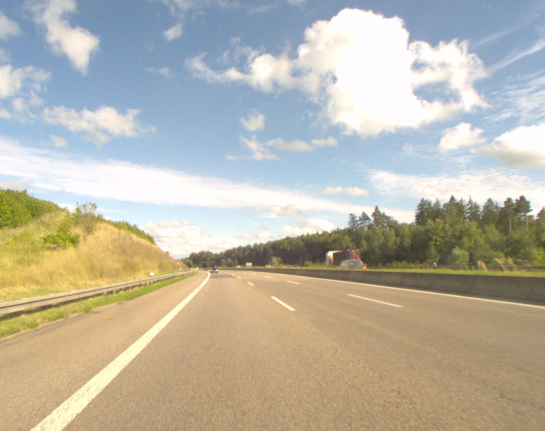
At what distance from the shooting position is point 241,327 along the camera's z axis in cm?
1065

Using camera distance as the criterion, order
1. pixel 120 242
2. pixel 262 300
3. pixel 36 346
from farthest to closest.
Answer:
pixel 120 242 → pixel 262 300 → pixel 36 346

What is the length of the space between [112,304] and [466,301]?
46.3ft

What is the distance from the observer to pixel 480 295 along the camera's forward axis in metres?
18.0

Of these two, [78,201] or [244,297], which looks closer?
[244,297]

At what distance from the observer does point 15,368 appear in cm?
648

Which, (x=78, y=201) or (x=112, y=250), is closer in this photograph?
(x=112, y=250)

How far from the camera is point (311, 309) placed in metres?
14.4

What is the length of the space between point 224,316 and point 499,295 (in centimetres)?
1093

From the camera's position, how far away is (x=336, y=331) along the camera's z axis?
993 cm

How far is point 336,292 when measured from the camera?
2204 cm

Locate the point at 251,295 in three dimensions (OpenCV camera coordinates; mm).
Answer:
(-1149, 4070, 20726)

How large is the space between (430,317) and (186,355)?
7551mm

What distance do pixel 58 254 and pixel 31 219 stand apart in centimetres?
3205

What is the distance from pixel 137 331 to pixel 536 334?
902 cm

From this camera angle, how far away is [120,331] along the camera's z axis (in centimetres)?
1035

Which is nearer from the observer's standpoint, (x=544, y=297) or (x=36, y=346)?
(x=36, y=346)

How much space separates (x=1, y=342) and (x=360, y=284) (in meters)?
22.6

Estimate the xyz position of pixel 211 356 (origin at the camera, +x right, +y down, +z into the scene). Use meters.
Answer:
(-1.13, 2.56, 7.24)

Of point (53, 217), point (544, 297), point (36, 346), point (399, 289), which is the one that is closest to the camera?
point (36, 346)

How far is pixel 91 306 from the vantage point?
1548 centimetres

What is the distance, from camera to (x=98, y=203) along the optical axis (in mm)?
42170

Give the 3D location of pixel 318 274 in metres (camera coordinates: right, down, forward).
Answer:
(4.82, 6.59, 46.55)
